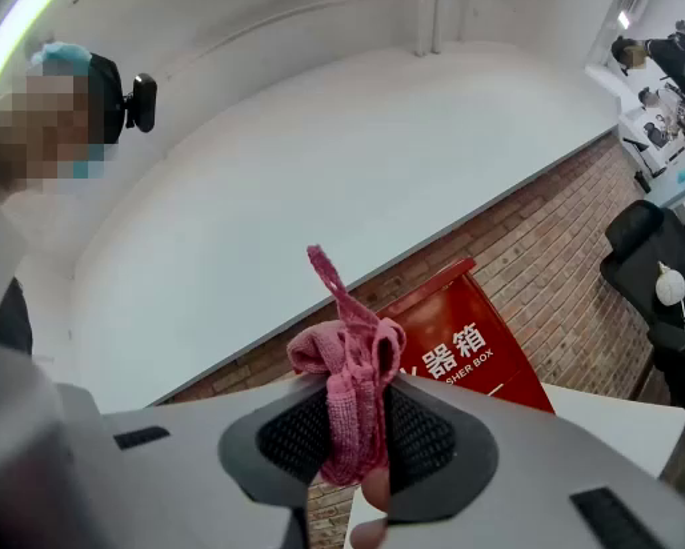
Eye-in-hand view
[request] 2 m — is pixel (229, 123) closer than that to the camera? True or false?
[reply] True.
[request] How much distance lies between the cloth at (347, 389) and the red box at (453, 343), point to point, in m? A rough figure will do. Tell me briefly.
[reply] Straight line: 0.27 m.
[request] What is the range offset of the red box at (453, 343) behind the cloth at (347, 389), in m? A rough figure will do. Answer in a sentence.
[reply] I'd say 0.20 m.
[request] Is pixel (291, 125) out past 0.53 m from the camera? True or false?
[reply] True.
